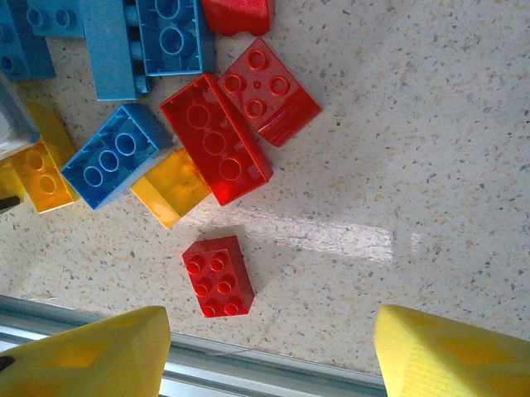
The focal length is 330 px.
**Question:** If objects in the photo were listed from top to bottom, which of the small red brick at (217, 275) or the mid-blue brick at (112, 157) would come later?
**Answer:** the small red brick

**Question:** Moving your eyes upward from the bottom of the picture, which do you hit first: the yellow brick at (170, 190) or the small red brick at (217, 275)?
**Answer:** the small red brick

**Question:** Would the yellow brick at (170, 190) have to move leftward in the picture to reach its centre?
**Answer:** no

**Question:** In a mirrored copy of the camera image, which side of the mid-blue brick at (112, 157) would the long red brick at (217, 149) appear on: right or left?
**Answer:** left

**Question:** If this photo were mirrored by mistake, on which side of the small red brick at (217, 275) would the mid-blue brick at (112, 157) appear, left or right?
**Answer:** right

